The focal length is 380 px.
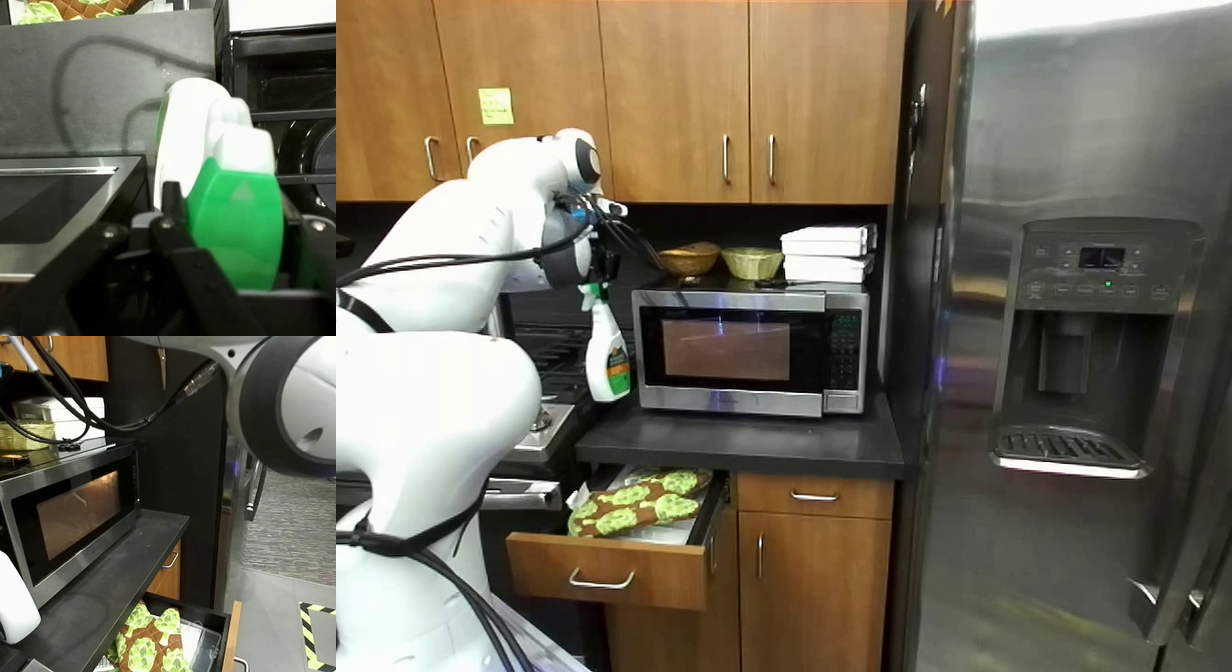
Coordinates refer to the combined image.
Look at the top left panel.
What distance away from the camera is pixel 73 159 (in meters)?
0.446

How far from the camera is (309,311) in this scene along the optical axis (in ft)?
0.303

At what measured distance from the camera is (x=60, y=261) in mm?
103

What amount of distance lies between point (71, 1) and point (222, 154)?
455 millimetres

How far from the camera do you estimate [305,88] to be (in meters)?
0.407

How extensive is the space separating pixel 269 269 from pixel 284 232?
0.046 feet

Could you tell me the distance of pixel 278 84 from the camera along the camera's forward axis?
40.7 cm

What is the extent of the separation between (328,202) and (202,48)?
216mm

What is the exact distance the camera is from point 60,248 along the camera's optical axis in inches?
7.59

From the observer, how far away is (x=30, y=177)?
1.279 ft

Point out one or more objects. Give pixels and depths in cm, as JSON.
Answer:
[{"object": "spray bottle", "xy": [237, 227], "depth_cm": 13.1}]

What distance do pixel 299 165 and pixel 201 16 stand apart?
0.198m

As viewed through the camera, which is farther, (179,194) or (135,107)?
(135,107)

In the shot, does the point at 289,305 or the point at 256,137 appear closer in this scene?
the point at 289,305

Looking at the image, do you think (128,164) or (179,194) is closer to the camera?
(179,194)

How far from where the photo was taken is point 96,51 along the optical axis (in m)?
0.446

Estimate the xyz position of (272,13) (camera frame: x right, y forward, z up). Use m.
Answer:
(0.096, 0.356, 0.142)

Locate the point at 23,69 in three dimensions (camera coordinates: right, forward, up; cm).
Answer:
(-17.5, 45.8, 11.9)
